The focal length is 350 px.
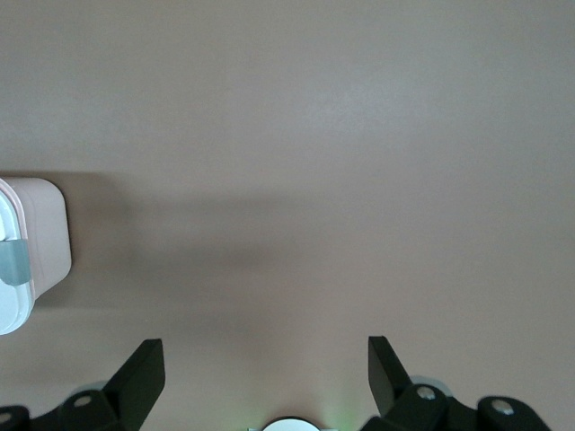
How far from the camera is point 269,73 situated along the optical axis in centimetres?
57.2

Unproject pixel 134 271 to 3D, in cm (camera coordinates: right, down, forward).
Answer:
(-29.4, 10.4, 65.5)

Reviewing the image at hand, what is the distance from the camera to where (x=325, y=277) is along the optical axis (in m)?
0.64

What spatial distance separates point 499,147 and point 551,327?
0.36 metres

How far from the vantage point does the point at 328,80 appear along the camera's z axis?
22.48 inches

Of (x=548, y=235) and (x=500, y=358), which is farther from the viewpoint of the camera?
(x=500, y=358)

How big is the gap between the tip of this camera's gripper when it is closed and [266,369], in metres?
0.58

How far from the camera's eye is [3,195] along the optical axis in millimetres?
479

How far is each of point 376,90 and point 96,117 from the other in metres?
0.48

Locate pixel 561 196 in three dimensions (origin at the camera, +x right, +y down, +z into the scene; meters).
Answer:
(0.471, -0.036, 0.596)

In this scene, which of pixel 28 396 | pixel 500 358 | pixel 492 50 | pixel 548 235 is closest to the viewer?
pixel 492 50

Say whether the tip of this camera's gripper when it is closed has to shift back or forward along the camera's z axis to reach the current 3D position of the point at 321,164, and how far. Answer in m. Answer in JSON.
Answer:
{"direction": "forward", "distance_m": 0.437}

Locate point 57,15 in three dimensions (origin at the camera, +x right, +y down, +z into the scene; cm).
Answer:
(-38.2, -33.0, 56.6)

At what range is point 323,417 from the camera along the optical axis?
70.7 cm

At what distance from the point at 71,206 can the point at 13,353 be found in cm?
34.6

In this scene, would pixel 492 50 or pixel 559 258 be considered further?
pixel 559 258

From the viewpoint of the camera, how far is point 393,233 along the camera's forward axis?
24.47 inches

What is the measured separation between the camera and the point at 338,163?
59.9 cm

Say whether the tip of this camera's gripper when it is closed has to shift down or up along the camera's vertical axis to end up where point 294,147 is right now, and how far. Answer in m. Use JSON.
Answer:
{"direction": "up", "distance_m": 0.178}

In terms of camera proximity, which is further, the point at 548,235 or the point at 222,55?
the point at 548,235

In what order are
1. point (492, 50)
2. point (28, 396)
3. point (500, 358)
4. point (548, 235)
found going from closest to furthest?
point (492, 50) → point (548, 235) → point (500, 358) → point (28, 396)

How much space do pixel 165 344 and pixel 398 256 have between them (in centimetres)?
48.1

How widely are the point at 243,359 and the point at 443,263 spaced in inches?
16.71

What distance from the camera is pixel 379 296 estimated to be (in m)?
0.65

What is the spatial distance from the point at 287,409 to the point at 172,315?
11.88 inches

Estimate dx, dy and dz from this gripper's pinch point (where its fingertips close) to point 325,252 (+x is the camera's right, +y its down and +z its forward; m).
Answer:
(0.076, 0.005, 0.470)

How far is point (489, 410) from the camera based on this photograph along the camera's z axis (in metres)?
0.09
